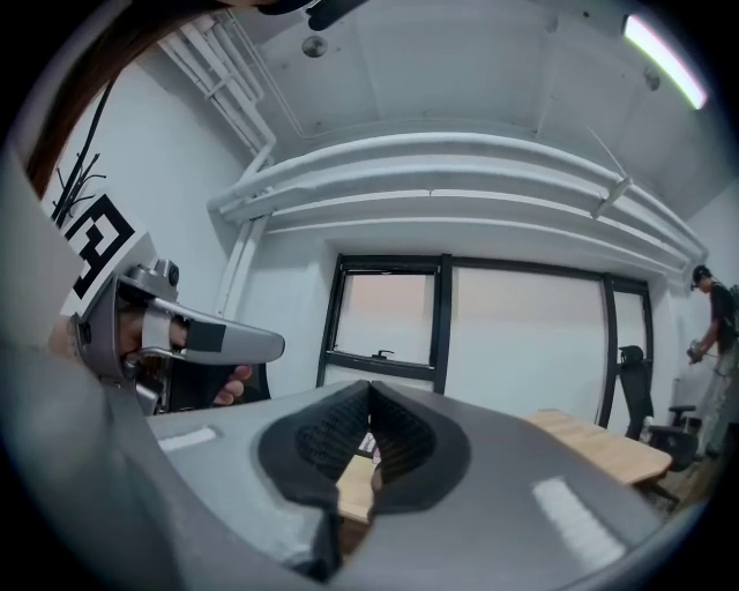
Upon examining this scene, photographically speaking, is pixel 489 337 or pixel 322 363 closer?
pixel 489 337

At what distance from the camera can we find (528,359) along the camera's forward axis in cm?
100.6

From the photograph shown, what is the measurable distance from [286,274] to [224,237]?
2.984 ft

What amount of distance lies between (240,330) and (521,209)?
5.056 feet

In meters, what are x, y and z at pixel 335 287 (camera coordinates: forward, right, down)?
(1.506, -0.306, -0.054)

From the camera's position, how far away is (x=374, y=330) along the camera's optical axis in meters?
1.410

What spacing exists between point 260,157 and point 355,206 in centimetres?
107.1

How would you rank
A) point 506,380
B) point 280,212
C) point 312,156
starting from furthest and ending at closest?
point 280,212 → point 506,380 → point 312,156

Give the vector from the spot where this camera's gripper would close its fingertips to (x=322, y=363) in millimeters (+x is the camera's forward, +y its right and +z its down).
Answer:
(1254, -387, 519)

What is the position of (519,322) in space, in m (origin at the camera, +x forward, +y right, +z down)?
(1.096, 1.147, 0.220)

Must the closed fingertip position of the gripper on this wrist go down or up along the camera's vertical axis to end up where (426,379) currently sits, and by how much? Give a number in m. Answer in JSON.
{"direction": "down", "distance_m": 0.562}

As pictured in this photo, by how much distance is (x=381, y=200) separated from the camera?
1.159 meters

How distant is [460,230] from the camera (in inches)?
42.71

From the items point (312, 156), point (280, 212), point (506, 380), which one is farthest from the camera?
point (280, 212)

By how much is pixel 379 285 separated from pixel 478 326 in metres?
0.860

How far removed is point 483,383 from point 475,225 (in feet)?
3.739

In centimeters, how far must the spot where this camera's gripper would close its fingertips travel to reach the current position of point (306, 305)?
122.1

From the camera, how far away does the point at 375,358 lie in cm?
131.8

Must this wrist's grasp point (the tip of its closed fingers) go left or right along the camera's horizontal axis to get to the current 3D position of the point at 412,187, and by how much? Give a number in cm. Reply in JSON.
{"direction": "right", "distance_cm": 26.5}

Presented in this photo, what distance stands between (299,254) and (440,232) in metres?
1.115

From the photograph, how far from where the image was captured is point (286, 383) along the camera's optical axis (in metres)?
1.121

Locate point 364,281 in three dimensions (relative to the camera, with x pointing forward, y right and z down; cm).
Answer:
(153.7, -5.4, -11.6)

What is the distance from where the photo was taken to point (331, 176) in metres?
1.031

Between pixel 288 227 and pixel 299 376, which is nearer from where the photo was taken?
pixel 299 376

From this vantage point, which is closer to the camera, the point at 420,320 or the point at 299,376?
the point at 299,376

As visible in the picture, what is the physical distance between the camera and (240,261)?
1.269 m

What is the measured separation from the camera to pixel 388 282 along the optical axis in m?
1.476
